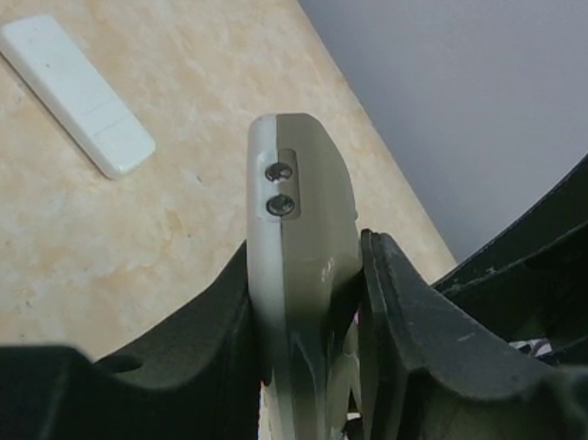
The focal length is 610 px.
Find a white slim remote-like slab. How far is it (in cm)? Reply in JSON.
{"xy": [74, 95], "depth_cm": 43.9}
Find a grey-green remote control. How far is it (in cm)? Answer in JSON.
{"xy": [303, 239], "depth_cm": 11.1}
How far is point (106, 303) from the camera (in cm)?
39.6
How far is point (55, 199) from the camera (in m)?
0.406
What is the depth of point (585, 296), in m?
0.190
